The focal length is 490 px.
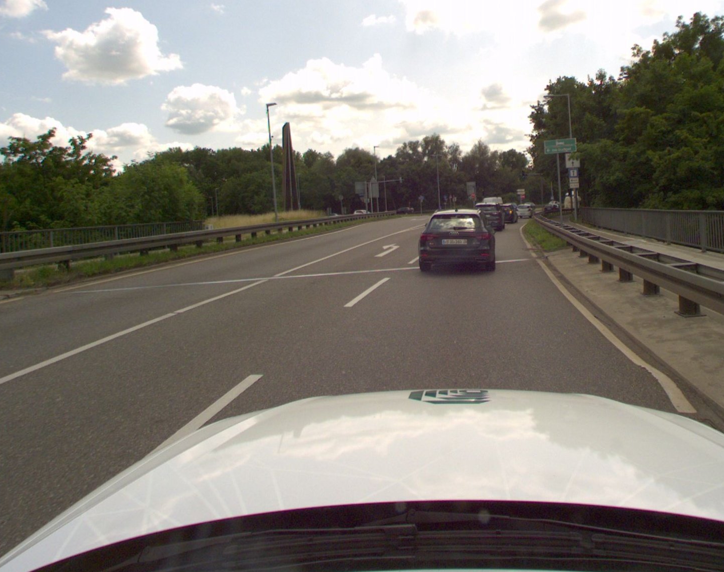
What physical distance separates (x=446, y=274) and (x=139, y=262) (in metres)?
7.97

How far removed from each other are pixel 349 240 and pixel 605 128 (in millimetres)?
16669

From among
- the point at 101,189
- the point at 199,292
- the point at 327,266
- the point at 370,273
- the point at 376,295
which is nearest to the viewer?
the point at 376,295

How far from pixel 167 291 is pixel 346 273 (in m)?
3.68

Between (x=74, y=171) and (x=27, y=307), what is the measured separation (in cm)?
1545

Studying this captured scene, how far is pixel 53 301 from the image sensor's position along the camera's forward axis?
379 inches

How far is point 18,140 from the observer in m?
21.8

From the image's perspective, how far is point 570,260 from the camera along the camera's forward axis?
1137 cm

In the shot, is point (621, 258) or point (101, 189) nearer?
point (621, 258)

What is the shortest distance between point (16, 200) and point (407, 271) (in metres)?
20.7

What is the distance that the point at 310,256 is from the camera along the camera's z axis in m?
16.0

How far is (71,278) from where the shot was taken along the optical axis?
37.4 feet

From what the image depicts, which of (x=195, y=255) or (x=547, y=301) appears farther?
(x=195, y=255)

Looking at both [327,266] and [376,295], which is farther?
[327,266]

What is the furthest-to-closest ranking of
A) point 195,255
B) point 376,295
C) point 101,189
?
point 101,189
point 195,255
point 376,295

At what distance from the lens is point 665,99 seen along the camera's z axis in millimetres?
23928

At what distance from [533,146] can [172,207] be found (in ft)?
102

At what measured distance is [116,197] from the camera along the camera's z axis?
805 inches

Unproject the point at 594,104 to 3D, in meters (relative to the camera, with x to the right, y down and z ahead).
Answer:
(14.42, -10.95, 27.02)

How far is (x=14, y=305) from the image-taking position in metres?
9.41

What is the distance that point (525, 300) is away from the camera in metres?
7.53

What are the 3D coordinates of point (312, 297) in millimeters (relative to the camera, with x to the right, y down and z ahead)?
(-786, 156, 8811)

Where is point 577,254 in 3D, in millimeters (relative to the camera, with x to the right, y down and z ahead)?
(5690, -755, 12097)
